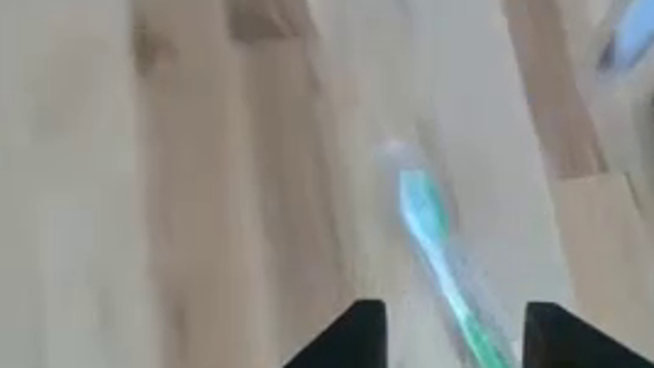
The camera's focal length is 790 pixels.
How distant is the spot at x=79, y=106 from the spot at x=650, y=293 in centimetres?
about 26.1 centimetres
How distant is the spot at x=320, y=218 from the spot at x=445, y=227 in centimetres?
about 5.4 centimetres
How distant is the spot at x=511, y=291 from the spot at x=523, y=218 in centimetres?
about 3.4 centimetres
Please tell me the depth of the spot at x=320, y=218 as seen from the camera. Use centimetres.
about 33.9 centimetres
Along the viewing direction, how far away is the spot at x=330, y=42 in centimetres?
about 36.7 centimetres
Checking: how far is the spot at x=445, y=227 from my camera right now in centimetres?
about 34.1 centimetres
